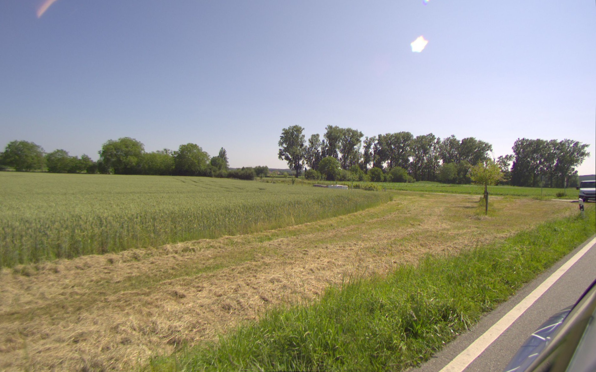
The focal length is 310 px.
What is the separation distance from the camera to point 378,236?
10905 mm

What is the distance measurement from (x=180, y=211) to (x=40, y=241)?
12.9 ft

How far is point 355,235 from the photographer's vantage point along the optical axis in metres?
11.1

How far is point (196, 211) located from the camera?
10491mm

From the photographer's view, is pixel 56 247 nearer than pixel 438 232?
Yes

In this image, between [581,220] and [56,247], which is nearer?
[56,247]

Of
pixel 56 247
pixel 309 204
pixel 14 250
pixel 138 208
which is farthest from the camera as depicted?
pixel 309 204

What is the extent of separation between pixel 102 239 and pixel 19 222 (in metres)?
1.91

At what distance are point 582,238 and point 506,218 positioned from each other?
11.1 m

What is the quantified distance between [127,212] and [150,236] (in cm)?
125

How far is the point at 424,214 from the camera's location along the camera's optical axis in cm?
1845

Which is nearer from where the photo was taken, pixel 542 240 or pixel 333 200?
pixel 542 240

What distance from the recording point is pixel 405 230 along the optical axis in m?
12.3

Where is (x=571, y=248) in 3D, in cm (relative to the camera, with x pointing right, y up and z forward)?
(650, -148, 722)

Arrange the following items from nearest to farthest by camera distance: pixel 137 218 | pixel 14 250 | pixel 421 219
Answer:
pixel 14 250 < pixel 137 218 < pixel 421 219

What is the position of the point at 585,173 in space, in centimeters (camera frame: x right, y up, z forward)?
(3076, 88, 3254)

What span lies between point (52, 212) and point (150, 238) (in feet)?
10.1

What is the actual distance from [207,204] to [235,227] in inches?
114

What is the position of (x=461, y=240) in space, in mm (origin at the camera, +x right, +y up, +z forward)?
(5288, -1759, 9713)

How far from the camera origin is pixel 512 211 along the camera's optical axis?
21649mm

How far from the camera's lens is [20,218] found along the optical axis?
768 centimetres

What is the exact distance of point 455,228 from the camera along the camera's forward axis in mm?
13493

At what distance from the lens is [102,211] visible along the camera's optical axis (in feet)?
32.0
